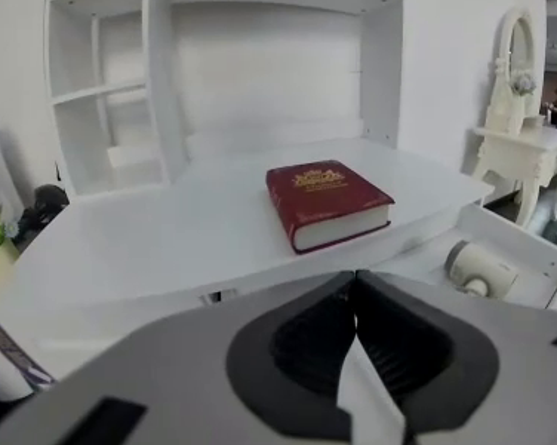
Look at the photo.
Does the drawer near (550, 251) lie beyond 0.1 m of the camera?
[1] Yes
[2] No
1
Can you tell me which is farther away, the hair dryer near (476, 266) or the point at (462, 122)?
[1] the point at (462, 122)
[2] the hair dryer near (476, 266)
1
